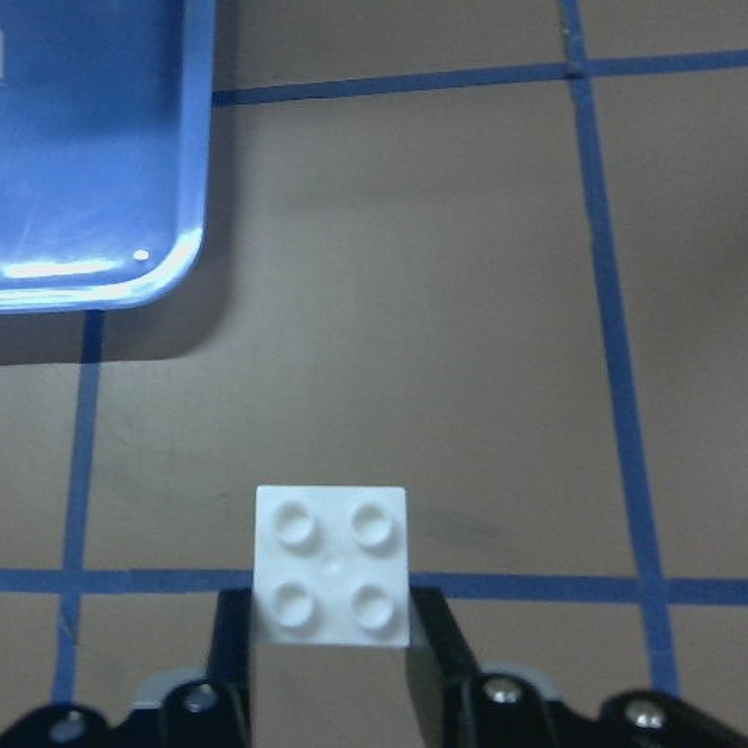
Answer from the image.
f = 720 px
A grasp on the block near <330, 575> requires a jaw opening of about 3 cm.
